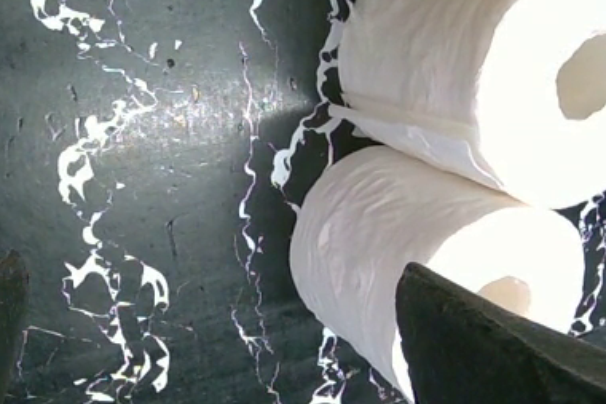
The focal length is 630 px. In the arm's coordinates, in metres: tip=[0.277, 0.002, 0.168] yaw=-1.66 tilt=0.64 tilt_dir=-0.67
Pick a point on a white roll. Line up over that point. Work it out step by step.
White roll: pixel (519, 58)
Going straight down, the gripper lands at: (85, 128)
Error right in the image ≈ 0.141 m
Error up in the image ≈ 0.038 m
Image right, in the arm's axes = (cos(yaw), sin(yaw)) = (cos(-1.66), sin(-1.66)) = (-0.089, -0.996)
Image up, in the arm's axes = (-sin(yaw), cos(yaw)) = (0.996, -0.089)
Move = error right × image right + error up × image up = 0.141 × (-0.089, -0.996) + 0.038 × (0.996, -0.089) = (0.025, -0.144) m
Goal = tip + move = (0.277, 0.002) + (0.025, -0.144) = (0.302, -0.142) m
Distance to move = √(0.025² + (-0.144)²) = 0.146 m
Lined up before moving (within 0.02 m)? 0.146 ≥ 0.02, so no
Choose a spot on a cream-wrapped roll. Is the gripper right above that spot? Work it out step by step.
Cream-wrapped roll: pixel (380, 213)
Going straight down, the gripper lands at: (85, 128)
Error right in the image ≈ 0.122 m
Error up in the image ≈ -0.038 m
Image right, in the arm's axes = (cos(yaw), sin(yaw)) = (cos(-1.66), sin(-1.66)) = (-0.089, -0.996)
Image up, in the arm's axes = (-sin(yaw), cos(yaw)) = (0.996, -0.089)
Move = error right × image right + error up × image up = 0.122 × (-0.089, -0.996) + (-0.038) × (0.996, -0.089) = (-0.049, -0.118) m
Goal = tip + move = (0.277, 0.002) + (-0.049, -0.118) = (0.228, -0.116) m
Distance to move = √((-0.049)² + (-0.118)²) = 0.128 m
Lined up (within 0.02 m)? 0.128 ≥ 0.02, so no
